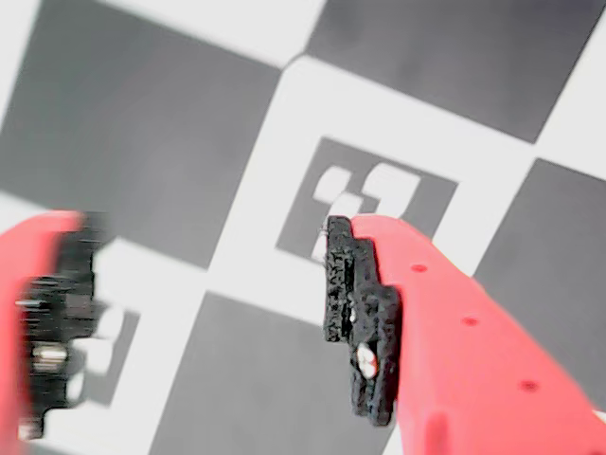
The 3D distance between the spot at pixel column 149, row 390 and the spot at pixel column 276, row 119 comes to 102 millimeters.
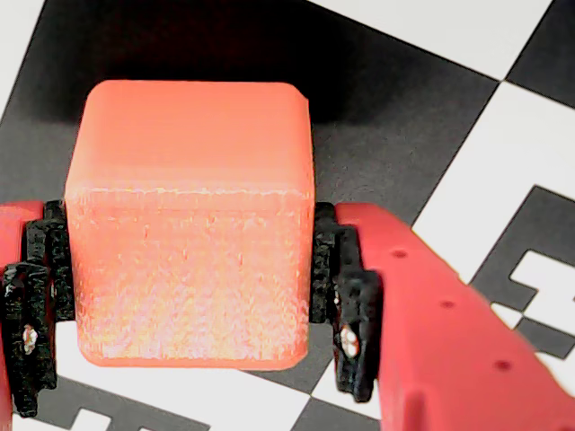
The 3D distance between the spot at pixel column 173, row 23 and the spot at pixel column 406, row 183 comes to 49 millimeters.
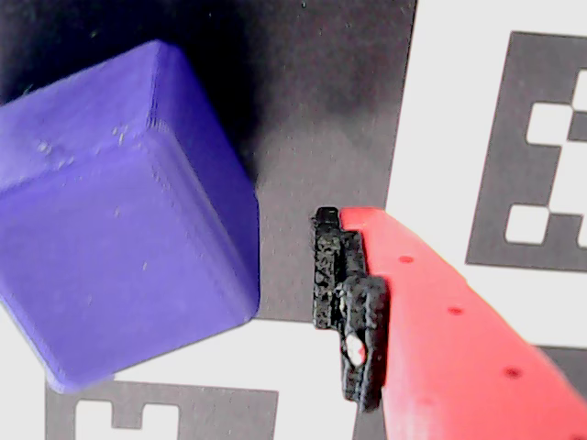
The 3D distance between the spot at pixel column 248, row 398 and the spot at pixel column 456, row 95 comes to 77 millimeters.
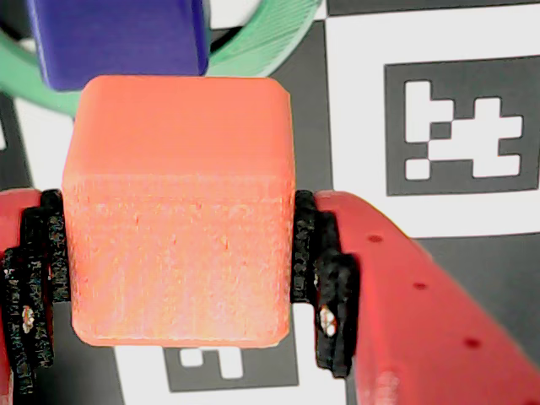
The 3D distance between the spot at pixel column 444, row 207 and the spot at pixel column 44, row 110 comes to 93 millimeters.
